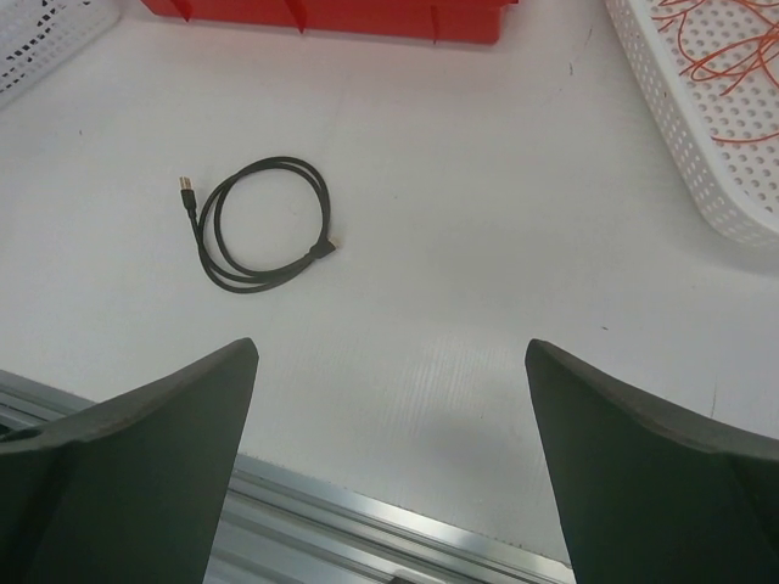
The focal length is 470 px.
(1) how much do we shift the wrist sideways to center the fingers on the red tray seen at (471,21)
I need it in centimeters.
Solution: Right: 7.0 cm.
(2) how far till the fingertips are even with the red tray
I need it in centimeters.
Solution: About 38.6 cm.
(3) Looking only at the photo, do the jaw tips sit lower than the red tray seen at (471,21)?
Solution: Yes.
